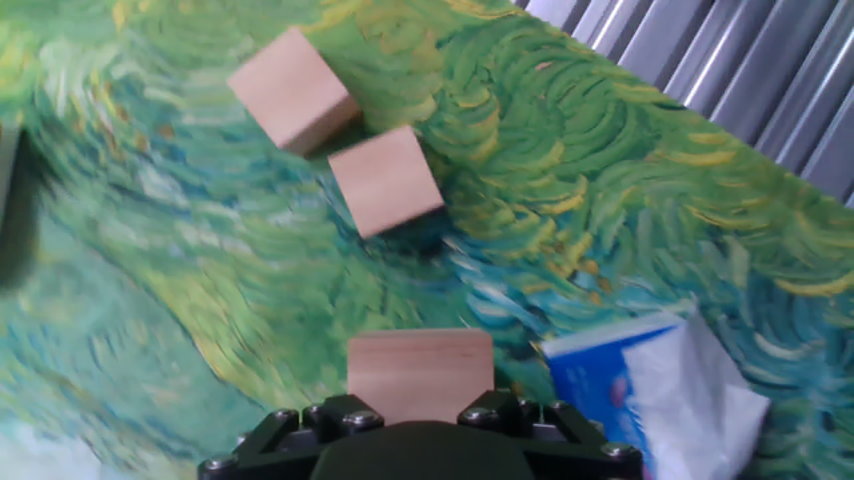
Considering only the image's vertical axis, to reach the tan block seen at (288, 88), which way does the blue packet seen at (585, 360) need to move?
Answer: up
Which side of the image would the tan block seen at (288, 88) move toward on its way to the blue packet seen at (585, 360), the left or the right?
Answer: right
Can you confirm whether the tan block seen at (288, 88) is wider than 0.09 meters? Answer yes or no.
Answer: No
